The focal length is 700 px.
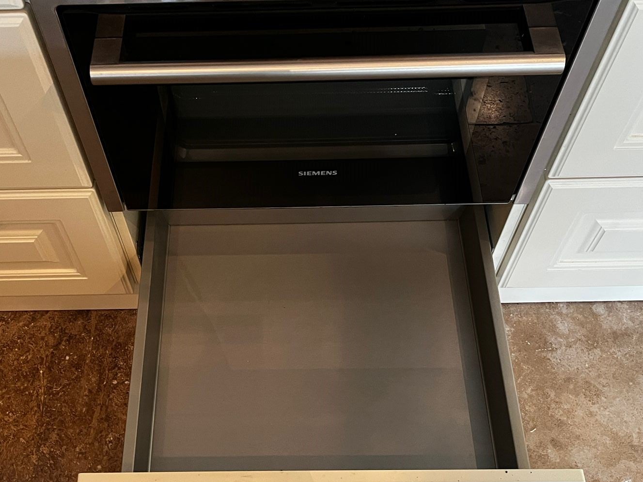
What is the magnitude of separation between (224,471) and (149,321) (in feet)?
0.89

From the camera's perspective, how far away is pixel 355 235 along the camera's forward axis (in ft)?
4.05

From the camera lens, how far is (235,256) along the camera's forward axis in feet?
3.94

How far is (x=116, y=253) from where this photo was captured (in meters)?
1.19

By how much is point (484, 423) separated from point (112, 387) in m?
0.69

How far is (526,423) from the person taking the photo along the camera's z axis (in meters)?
1.32

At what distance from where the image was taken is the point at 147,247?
3.62ft

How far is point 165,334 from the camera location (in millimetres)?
1107

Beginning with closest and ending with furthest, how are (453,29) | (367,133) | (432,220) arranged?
(453,29) → (367,133) → (432,220)

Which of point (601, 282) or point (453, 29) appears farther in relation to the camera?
point (601, 282)

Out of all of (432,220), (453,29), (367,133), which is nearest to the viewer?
(453,29)

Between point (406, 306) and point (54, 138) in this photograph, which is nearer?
point (54, 138)

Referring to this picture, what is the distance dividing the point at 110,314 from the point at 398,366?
0.63 meters

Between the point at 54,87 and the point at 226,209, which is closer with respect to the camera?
the point at 54,87

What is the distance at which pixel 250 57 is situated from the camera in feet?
2.71

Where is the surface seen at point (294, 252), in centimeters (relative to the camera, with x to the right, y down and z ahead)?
(-5, 2, 121)

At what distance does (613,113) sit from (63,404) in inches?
41.2

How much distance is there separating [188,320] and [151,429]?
184mm

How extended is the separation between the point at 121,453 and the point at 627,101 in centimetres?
99

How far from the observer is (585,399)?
1.35 metres

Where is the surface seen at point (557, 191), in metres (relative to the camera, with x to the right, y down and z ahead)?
(0.35, -0.07, 1.09)

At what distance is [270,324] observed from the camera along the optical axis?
3.70 feet

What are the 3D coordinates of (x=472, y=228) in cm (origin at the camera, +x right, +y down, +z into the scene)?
(25, -2, 118)
